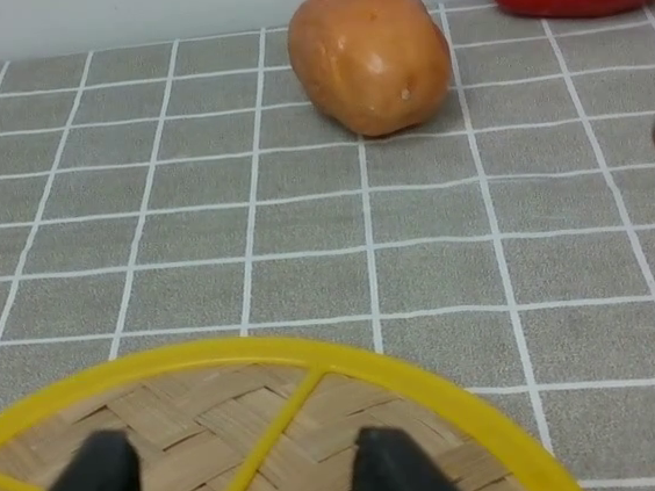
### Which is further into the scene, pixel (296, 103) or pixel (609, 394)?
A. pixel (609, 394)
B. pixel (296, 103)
B. pixel (296, 103)

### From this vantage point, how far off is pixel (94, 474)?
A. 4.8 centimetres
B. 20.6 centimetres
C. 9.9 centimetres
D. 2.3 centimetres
C. 9.9 centimetres

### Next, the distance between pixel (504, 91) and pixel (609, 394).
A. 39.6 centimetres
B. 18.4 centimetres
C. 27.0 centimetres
B. 18.4 centimetres

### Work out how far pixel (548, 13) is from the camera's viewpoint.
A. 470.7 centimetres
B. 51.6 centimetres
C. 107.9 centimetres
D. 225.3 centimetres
B. 51.6 centimetres

